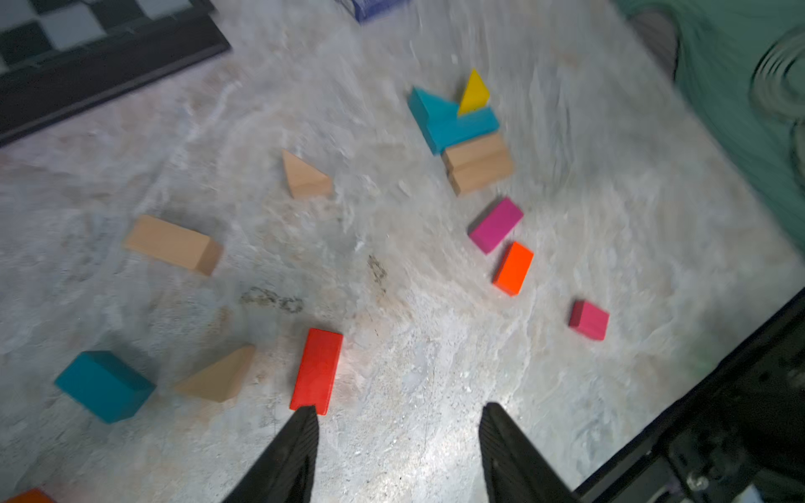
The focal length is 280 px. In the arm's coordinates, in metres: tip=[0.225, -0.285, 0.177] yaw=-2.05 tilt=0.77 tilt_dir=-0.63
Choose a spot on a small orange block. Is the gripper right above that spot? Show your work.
Small orange block: pixel (510, 278)
Where the gripper would land: (369, 371)
Error right in the image ≈ 0.140 m
Error up in the image ≈ 0.083 m
Image right, in the arm's axes = (cos(yaw), sin(yaw)) = (cos(-2.05), sin(-2.05)) = (-0.461, -0.887)
Image up, in the arm's axes = (-sin(yaw), cos(yaw)) = (0.887, -0.461)
Move = error right × image right + error up × image up = 0.140 × (-0.461, -0.887) + 0.083 × (0.887, -0.461) = (0.009, -0.162) m
Target = tip + move = (0.225, -0.285) + (0.009, -0.162) = (0.234, -0.447) m
Distance to move = √(0.009² + (-0.162)²) = 0.162 m
Lined up (within 0.02 m)? 0.162 ≥ 0.02, so no
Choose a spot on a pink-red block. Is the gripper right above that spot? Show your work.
Pink-red block: pixel (588, 317)
Where the gripper would land: (369, 371)
Error right in the image ≈ 0.222 m
Error up in the image ≈ 0.047 m
Image right, in the arm's axes = (cos(yaw), sin(yaw)) = (cos(-2.05), sin(-2.05)) = (-0.461, -0.887)
Image up, in the arm's axes = (-sin(yaw), cos(yaw)) = (0.887, -0.461)
Move = error right × image right + error up × image up = 0.222 × (-0.461, -0.887) + 0.047 × (0.887, -0.461) = (-0.061, -0.219) m
Target = tip + move = (0.225, -0.285) + (-0.061, -0.219) = (0.164, -0.504) m
Distance to move = √((-0.061)² + (-0.219)²) = 0.227 m
Lined up (within 0.02 m)? 0.227 ≥ 0.02, so no
